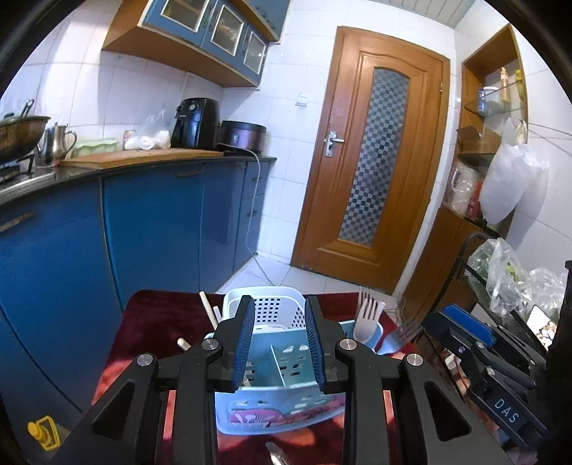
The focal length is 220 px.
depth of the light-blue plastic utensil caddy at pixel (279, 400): 16.0 centimetres
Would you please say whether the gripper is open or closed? The gripper is open, with a gap between its two black fingers.
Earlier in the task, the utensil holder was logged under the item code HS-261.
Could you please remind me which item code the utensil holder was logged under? The utensil holder was logged under the item code HS-261.
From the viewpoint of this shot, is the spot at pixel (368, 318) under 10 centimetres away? no
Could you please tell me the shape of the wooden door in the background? A tall rectangle
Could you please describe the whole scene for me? This is a kitchen with white tiled walls, blue cabinets along the left and a brown wooden door with a patterned glass panel at the back. In front, a black gripper reaches towards a light-blue and white plastic utensil holder resting on a dark red cloth. Shelves holding plastic bags and other items stand on the right.
